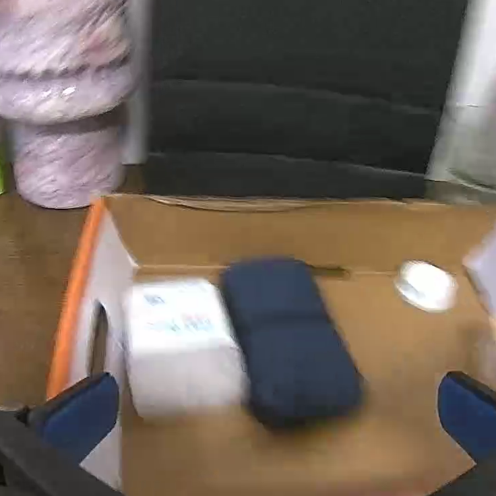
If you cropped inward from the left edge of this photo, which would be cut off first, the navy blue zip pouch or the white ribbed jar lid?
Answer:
the navy blue zip pouch
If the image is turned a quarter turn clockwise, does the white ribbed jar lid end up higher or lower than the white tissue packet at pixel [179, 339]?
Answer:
lower
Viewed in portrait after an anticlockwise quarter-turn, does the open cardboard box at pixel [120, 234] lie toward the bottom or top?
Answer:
bottom
